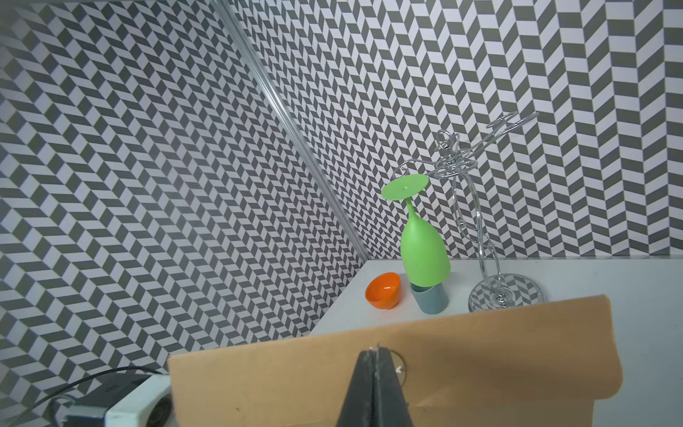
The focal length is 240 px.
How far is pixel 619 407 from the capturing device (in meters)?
0.305

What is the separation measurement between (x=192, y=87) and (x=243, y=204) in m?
0.307

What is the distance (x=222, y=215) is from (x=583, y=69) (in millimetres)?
796

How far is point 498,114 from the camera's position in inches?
18.40

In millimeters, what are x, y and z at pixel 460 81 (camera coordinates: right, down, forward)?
(211, -258, 473)

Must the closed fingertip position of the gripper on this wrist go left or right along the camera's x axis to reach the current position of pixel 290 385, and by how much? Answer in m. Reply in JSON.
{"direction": "left", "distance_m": 0.039}

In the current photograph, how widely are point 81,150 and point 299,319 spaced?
2.150 feet

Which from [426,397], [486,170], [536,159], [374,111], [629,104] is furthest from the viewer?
[374,111]

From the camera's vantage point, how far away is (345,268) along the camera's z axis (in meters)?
0.958

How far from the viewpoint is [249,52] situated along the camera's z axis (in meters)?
0.733

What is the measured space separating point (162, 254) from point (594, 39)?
2.894ft

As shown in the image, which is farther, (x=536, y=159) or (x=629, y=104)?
(x=536, y=159)

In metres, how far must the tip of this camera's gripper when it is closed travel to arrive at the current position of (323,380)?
0.044

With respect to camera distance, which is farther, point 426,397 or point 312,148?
point 312,148

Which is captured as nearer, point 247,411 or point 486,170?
point 247,411

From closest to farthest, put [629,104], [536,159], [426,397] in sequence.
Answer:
1. [426,397]
2. [629,104]
3. [536,159]

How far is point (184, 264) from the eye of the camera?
586 mm

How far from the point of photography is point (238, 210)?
688 millimetres

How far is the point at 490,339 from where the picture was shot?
11.4cm

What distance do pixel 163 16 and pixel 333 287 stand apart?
0.870 m

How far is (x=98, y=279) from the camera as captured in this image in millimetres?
482

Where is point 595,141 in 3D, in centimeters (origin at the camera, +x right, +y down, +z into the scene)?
(40.3, -12.5, 39.8)

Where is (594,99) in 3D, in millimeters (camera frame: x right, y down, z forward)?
(377, -179, 373)

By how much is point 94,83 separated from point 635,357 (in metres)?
1.056

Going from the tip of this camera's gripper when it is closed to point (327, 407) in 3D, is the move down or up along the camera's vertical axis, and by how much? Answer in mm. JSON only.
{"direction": "down", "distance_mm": 40}

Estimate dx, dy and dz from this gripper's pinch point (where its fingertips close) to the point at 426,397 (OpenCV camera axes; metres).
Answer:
(0.031, 0.031, 0.024)

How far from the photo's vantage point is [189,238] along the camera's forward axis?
0.597 m
